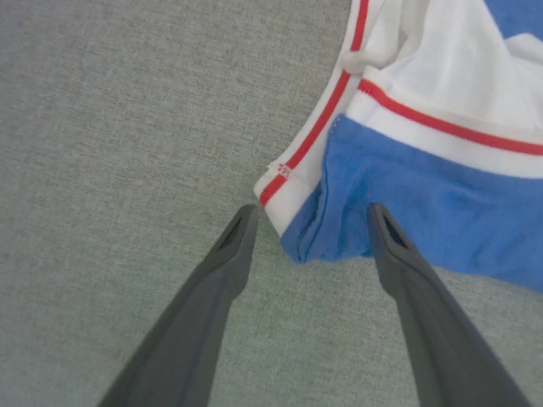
Q1. How far do you reckon the point at (452, 39) is from the point at (169, 55) (cm)? Roughly is fine.
A1. 13 centimeters

Q2. Can you estimate how far the point at (369, 328) is from the point at (60, 245) (cm)? Roughly is fine.
A2. 14 centimeters

Q3. Give me the range from the camera to the point at (169, 55). Give it in cm. Roughly is fine.
A3. 13 centimeters

